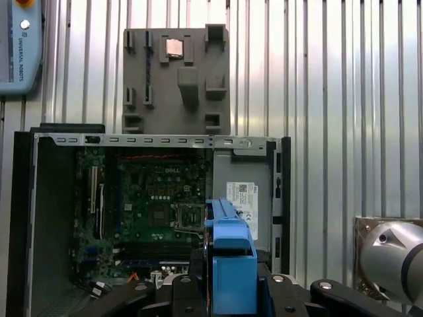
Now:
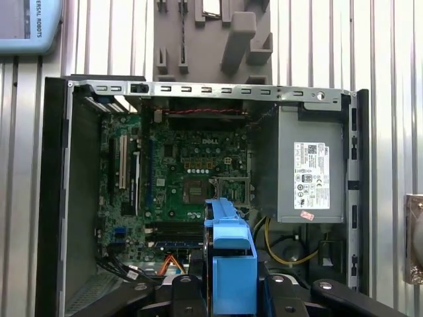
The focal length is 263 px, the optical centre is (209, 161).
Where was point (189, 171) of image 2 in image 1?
[152, 197]
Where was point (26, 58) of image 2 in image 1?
[12, 97]
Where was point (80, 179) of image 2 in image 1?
[49, 211]
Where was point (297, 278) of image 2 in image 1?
hidden
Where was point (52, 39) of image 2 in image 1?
[33, 81]
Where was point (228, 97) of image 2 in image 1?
[166, 146]
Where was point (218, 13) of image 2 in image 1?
[181, 53]
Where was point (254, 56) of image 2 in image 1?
[211, 93]
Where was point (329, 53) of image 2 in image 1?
[284, 86]
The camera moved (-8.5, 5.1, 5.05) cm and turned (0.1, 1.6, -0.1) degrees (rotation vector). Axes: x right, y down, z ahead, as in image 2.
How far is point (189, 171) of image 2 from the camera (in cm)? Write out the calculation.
Match in image 1: (152, 197)
Lens distortion: small
Without the rotation = (152, 197) rotated by (-0.1, -1.6, 0.1) degrees = (144, 198)
Parallax in x = 144 - 189 = -45 px
Pixels from centre = 144 - 209 = -65 px
Depth = (focal length × move right - pixels from centre × move ahead) / parallax = (263 × (-8.5) - (-65) × 5.05) / (-45) = (-2235.5 - (-328.25)) / (-45) = -1907.25 / (-45) = 42.4 cm
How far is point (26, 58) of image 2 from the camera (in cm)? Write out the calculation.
Match in image 1: (12, 97)
Lens distortion: small
Without the rotation = (12, 97) rotated by (-0.1, -1.6, 0.1) degrees = (0, 96)
Parallax in y = 96 - 58 = 38 px
Pixels from centre = 96 - 161 = -65 px
Depth = (focal length × move down - pixels from centre × move ahead) / parallax = (263 × 5.1 - (-65) × 5.05) / 38 = (1341.3 - (-328.25)) / 38 = 1669.55 / 38 = 43.9 cm
